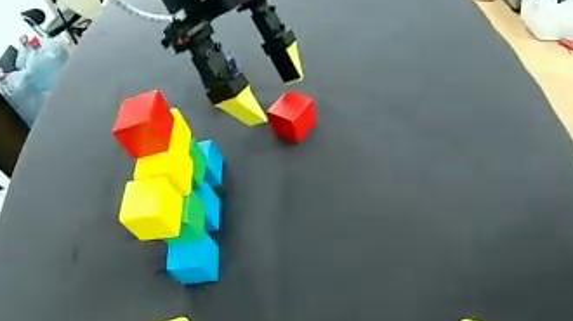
- If a gripper meant to grasp the leftmost of the yellow cube at pixel [153, 202] or the red cube at pixel [292, 115] in the image slipped onto the other one, which did it end up grasping?
[1] the red cube
[2] the yellow cube
- [1] the red cube
- In a NumPy image array indexed as img[row, col] with row 0 at the top, is the row index of the blue cube at pixel [191, 257] larger than that of the red cube at pixel [292, 115]?
[1] yes
[2] no
- [1] yes
- From the camera's view, which side of the red cube at pixel [292, 115] should I push, right or left, to slide it toward the yellow cube at pixel [153, 202]?
[1] right
[2] left
- [1] right
- Suppose the picture is drawn on a screen starting at its top row. Which shows up first, the yellow cube at pixel [153, 202] or the blue cube at pixel [191, 257]?
[1] the yellow cube
[2] the blue cube
- [1] the yellow cube
